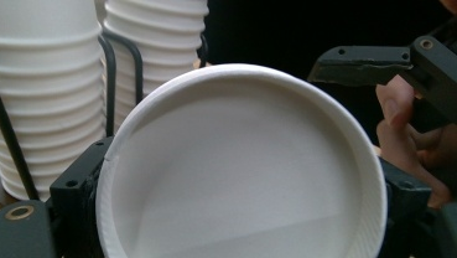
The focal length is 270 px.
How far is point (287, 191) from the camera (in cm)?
7.9
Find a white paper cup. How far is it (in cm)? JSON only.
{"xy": [240, 197], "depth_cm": 7.9}
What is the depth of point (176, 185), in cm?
7.9
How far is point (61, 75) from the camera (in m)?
0.159
